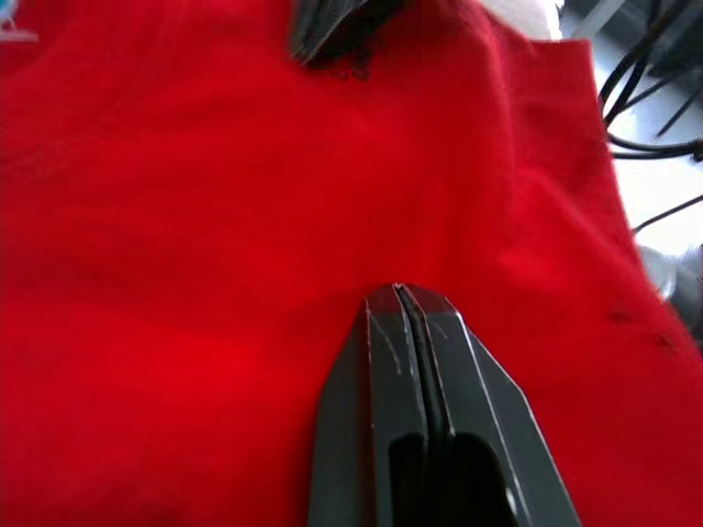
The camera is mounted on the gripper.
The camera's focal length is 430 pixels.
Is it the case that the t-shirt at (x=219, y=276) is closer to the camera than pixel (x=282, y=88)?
Yep
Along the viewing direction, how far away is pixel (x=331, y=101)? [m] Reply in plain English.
The distance from the camera to pixel (x=331, y=101) is 0.116m.
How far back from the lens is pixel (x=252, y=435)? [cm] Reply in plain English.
The z-distance from the camera to pixel (x=252, y=435) is 7.6cm.
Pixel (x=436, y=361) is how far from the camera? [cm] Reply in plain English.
Pixel (x=436, y=361) lies at roughly 6.6cm from the camera.
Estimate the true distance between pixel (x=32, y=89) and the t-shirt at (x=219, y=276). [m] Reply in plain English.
Straight-line distance, pixel (x=32, y=89) to the t-shirt at (x=219, y=276): 0.061m.
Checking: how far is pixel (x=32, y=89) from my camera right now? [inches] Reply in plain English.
Pixel (x=32, y=89) is at a depth of 3.8in.
